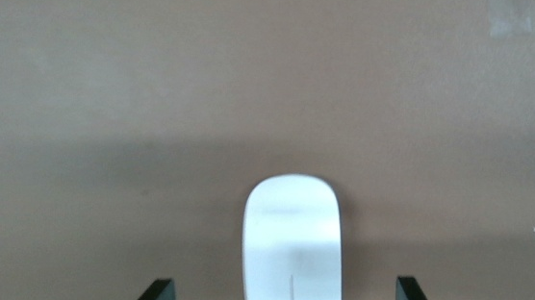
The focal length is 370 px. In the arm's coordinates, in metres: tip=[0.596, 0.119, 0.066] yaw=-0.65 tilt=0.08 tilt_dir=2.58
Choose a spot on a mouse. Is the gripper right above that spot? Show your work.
Mouse: pixel (292, 244)
Going straight down, the gripper lands at: (303, 234)
Gap right in the picture: about -0.007 m
Gap up in the picture: about -0.006 m
Picture right, in the arm's axes = (cos(yaw), sin(yaw)) = (cos(-0.65), sin(-0.65)) = (0.796, -0.605)
Picture up, in the arm's axes = (-sin(yaw), cos(yaw)) = (0.605, 0.796)
Move = gap right * picture right + gap up * picture up = -0.007 * (0.796, -0.605) + (-0.006) * (0.605, 0.796) = (-0.009, -0.001) m
Goal = tip + move = (0.596, 0.119) + (-0.009, -0.001) = (0.587, 0.118) m
Distance to move = sqrt((-0.009)^2 + (-0.001)^2) = 0.009 m
Lined up (within 0.02 m)? 0.009 < 0.02, so yes
